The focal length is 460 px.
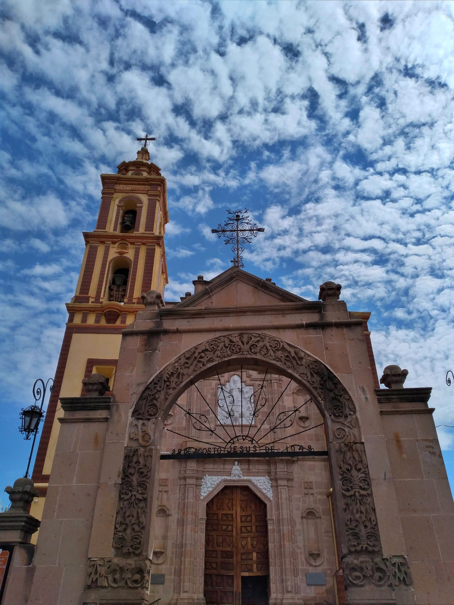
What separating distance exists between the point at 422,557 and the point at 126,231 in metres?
19.0

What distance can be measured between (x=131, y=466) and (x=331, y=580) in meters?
9.10

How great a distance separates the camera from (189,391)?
1672cm

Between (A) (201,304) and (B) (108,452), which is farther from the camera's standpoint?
(A) (201,304)

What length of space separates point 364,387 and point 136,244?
15.2 metres

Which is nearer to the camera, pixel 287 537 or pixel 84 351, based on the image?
pixel 287 537

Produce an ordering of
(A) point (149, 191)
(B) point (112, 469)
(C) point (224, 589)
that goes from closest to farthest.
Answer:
(B) point (112, 469) → (C) point (224, 589) → (A) point (149, 191)

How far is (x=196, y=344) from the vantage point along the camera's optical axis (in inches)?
352

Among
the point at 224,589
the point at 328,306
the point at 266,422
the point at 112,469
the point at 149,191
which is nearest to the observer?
the point at 112,469

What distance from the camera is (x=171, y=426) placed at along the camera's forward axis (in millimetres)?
16422

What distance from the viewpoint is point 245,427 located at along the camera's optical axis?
53.4 ft

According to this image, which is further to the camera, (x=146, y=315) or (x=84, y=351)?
(x=84, y=351)

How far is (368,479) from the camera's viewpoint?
732 centimetres

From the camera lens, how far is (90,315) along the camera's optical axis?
18547 mm

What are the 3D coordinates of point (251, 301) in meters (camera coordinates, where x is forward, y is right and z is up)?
(9.55, 0.51, 0.03)

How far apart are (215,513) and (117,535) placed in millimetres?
8263

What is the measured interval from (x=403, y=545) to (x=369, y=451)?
139 centimetres

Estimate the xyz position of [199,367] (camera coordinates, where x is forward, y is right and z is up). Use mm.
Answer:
(8711, -523, -1227)

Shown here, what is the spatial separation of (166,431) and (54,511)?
8704 millimetres

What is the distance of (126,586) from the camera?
22.4ft

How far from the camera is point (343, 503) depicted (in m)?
7.19

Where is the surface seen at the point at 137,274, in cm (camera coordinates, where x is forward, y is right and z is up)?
(2008, -389, 123)

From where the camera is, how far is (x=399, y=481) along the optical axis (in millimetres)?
7355
